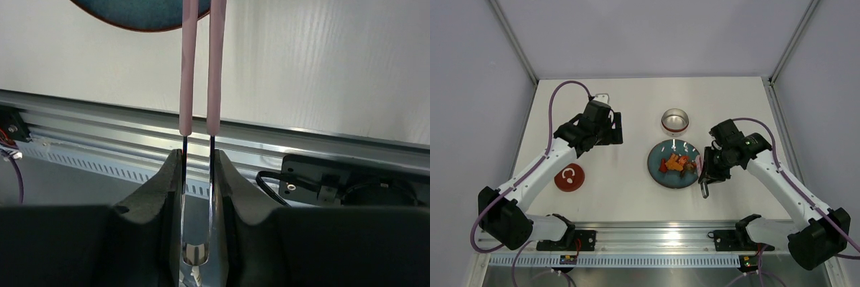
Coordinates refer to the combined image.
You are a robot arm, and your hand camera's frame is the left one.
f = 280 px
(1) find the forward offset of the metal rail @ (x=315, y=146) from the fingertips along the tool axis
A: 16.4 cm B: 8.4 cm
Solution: B
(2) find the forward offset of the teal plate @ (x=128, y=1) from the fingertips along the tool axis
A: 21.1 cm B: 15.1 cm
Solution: B
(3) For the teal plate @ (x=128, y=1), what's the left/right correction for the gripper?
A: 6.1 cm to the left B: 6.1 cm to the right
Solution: A
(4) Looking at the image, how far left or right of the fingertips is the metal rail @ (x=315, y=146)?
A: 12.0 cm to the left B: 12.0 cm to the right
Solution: B
